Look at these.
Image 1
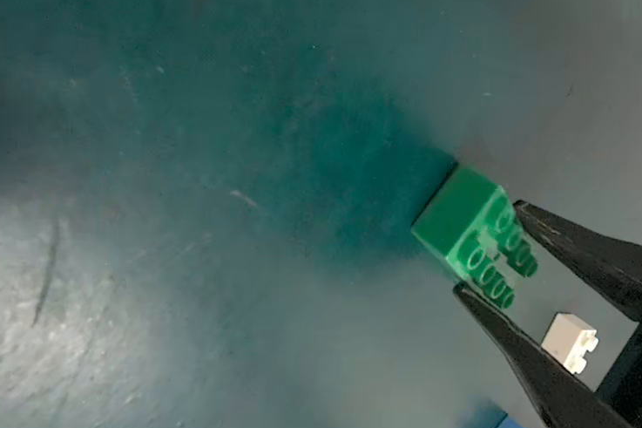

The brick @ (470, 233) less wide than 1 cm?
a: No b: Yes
a

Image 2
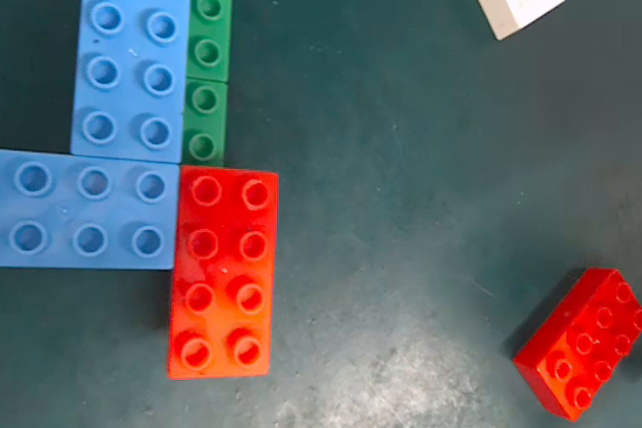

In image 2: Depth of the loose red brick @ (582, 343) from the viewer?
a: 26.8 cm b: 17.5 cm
a

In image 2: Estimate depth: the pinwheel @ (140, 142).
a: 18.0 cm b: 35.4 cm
a

